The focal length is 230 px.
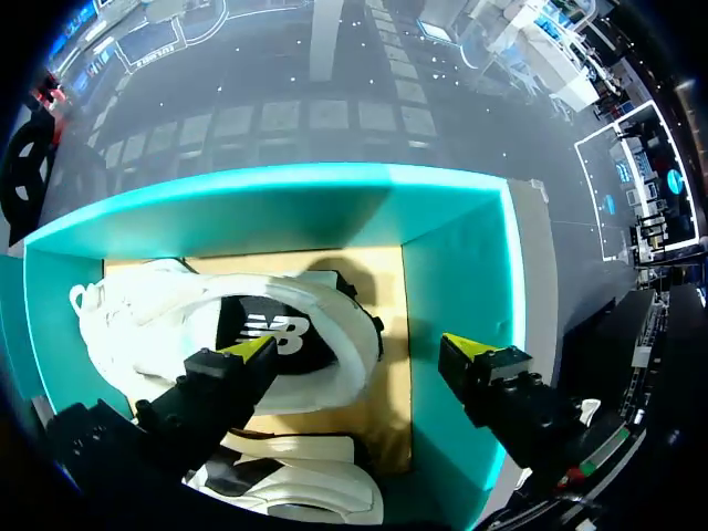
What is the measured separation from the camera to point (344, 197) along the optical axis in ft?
0.295

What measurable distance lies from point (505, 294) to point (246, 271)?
0.638ft

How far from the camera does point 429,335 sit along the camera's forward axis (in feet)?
0.563

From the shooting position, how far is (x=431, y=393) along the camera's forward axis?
166 millimetres

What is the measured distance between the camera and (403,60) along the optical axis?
10.71 inches

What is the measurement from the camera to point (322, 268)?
0.670 ft

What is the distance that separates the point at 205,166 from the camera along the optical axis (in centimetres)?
20.2

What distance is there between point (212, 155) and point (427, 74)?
0.327 meters

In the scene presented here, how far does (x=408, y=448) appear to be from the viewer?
0.647ft

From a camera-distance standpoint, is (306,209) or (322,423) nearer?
(306,209)

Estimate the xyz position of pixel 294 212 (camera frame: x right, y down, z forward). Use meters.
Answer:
(-0.029, -0.019, 0.103)

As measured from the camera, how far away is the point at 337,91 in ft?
0.790

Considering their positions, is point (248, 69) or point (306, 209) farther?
point (248, 69)

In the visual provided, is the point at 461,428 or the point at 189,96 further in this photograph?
the point at 189,96

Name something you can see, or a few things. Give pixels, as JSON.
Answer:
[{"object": "shoe", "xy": [352, 345]}]

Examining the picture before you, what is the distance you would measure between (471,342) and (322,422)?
181 mm

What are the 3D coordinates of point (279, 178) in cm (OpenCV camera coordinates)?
(-2.7, -2.6, 7.4)

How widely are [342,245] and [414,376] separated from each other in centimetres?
14.2
